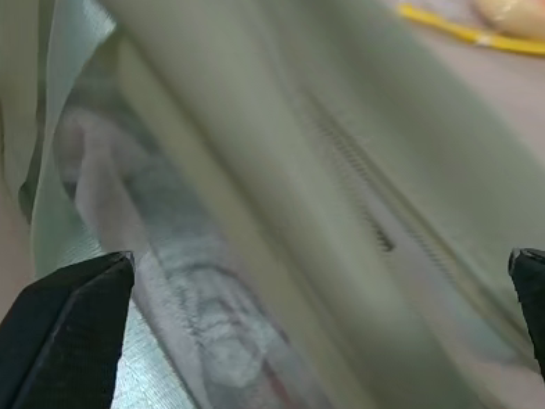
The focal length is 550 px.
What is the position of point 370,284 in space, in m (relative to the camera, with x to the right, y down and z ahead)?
(0.017, 0.014, 0.094)

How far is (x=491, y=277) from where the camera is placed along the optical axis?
0.122 m

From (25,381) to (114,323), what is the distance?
0.028 meters

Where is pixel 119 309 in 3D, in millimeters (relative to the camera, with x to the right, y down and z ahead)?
(-25, 18, 91)

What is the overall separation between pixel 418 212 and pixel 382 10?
2.20 inches

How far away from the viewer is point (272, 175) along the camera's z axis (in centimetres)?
9.5

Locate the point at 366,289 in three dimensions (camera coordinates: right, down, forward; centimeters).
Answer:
(1.6, 1.5, 9.3)

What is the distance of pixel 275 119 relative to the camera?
0.330ft

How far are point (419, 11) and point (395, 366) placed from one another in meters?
0.375

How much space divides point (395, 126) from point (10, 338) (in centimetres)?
8.7

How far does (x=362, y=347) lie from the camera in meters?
0.091

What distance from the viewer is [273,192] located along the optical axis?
9.6 cm

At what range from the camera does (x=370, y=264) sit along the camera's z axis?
9.5 cm

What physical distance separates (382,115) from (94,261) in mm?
68

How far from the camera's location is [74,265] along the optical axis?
82 millimetres

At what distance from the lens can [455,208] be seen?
0.122m

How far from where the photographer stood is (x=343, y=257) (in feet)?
0.308
